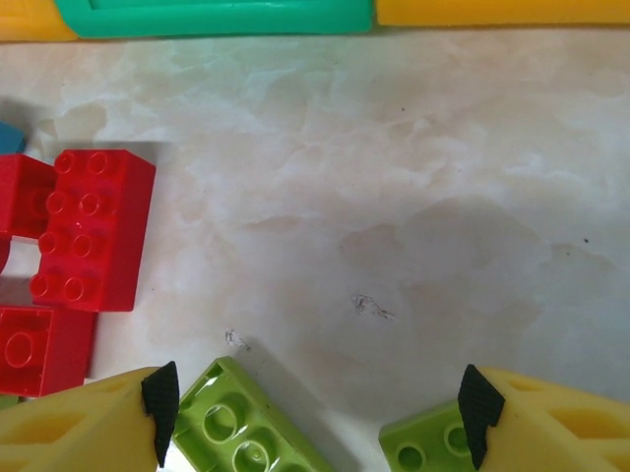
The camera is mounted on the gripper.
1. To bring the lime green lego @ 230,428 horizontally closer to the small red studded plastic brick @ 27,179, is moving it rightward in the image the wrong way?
yes
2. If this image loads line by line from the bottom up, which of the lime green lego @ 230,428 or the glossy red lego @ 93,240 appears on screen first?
the lime green lego
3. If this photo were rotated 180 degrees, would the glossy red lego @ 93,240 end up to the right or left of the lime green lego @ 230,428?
right
